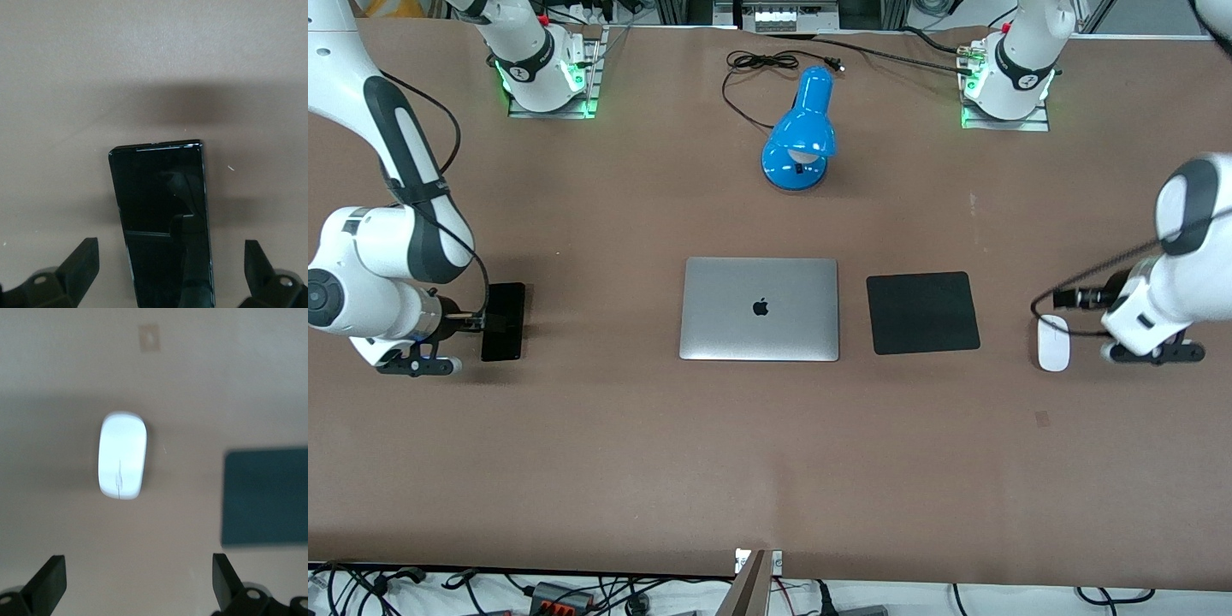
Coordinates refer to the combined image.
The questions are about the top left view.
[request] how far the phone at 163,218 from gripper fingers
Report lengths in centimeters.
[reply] About 3.8 cm.
